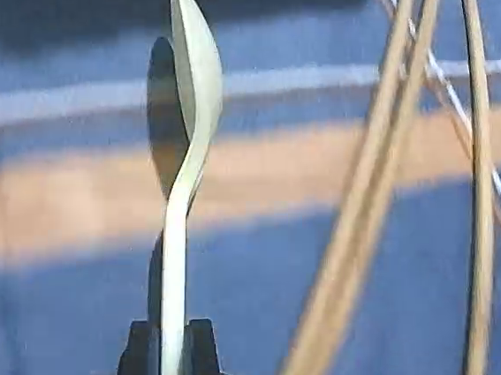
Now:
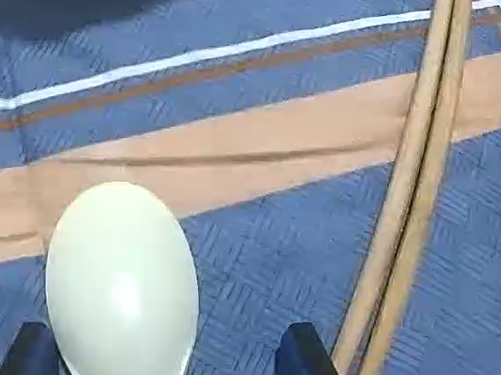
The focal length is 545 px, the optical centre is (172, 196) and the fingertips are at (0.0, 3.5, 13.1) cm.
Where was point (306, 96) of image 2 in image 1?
[261, 136]
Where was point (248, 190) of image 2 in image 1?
[203, 218]
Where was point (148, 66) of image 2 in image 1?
[117, 92]
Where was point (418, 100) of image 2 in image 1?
[364, 149]
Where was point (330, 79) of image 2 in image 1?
[284, 122]
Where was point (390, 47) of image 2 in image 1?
[340, 99]
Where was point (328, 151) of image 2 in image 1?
[279, 188]
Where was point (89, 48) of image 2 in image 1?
[62, 70]
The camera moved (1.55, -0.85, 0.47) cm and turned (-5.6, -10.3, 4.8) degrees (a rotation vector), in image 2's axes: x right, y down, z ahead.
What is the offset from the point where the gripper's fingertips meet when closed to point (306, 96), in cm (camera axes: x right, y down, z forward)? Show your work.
Match in image 1: (261, 136)
Lens distortion: small
Without the rotation = (261, 136) rotated by (5.6, 10.3, -4.8) degrees = (360, 65)
Disparity in x = 360 − 306 = 54 px
Pixels from centre = 360 − 172 = 188 px
Depth = (focal length × move right − pixels from centre × move ahead) ÷ disparity = (545 × 1.55 − 188 × 0.47) ÷ 54 = (844.75 − 88.36) ÷ 54 = 756.39 ÷ 54 = 14.0 cm
Right of the camera ≈ 3.6 cm
Down from the camera ≈ -2.7 cm
Offset = (right, down, depth) − fingertips = (3.6, -2.7, 14.0) − (0.0, 3.5, 13.1) = (3.6, -6.2, 0.9) cm
If I closed now, would that point be between the fingertips? no
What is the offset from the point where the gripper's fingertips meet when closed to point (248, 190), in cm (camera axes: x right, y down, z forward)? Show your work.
Match in image 1: (203, 218)
Lens distortion: small
Without the rotation = (203, 218) rotated by (5.6, 10.3, -4.8) degrees = (303, 158)
Disparity in x = 303 − 248 = 55 px
Pixels from centre = 303 − 172 = 131 px
Depth = (focal length × move right − pixels from centre × move ahead) ÷ disparity = (545 × 1.55 − 131 × 0.47) ÷ 55 = (844.75 − 61.57) ÷ 55 = 783.18 ÷ 55 = 14.2 cm
Right of the camera = (x − centre x) × depth ÷ focal length = (248 − 172) × 14.2 ÷ 545 = 2.0 cm
Down from the camera = (y − centre y) × depth ÷ focal length = (190 − 196) × 14.2 ÷ 545 = -0.2 cm
Offset = (right, down, depth) − fingertips = (2.0, -0.2, 14.2) − (0.0, 3.5, 13.1) = (2.0, -3.7, 1.1) cm
If I closed now, would that point be between the fingertips? no
